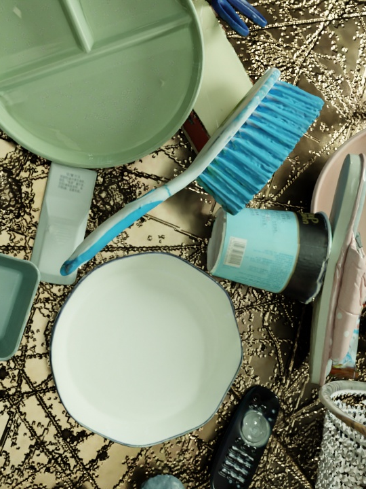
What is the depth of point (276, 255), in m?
0.654
